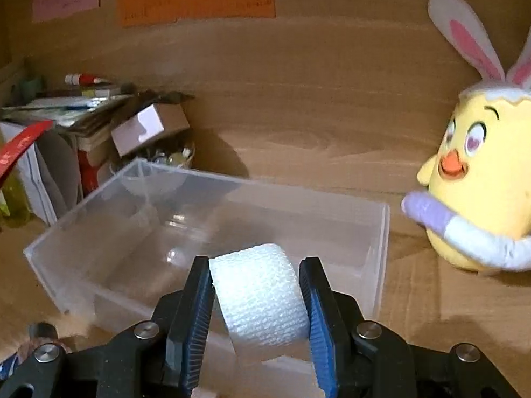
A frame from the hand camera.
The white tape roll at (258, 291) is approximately 2.4 centimeters in width.
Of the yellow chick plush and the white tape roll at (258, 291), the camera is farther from the yellow chick plush.
